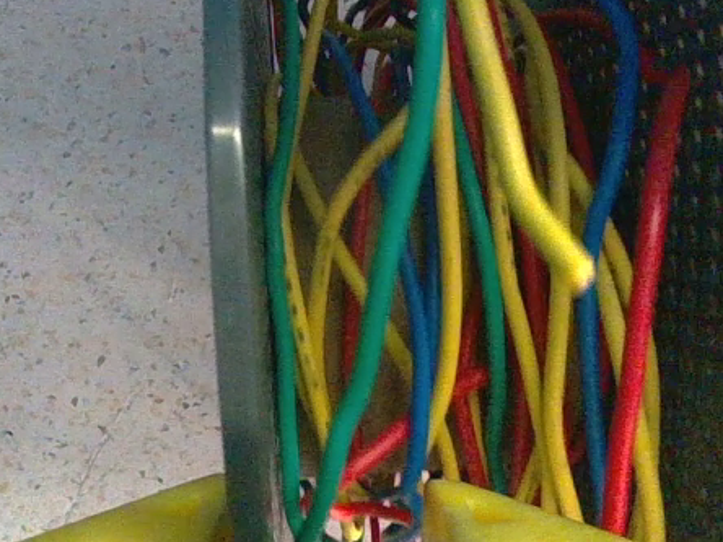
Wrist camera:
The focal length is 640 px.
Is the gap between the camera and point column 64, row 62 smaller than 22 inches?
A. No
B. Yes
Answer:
B
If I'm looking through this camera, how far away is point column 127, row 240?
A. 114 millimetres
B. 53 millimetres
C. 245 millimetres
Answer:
C
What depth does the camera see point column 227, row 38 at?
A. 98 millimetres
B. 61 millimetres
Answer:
B
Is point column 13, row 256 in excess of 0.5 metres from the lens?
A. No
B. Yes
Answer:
A
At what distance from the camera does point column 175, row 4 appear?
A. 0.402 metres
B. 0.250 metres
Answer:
B
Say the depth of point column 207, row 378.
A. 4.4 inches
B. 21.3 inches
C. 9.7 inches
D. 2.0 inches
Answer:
C
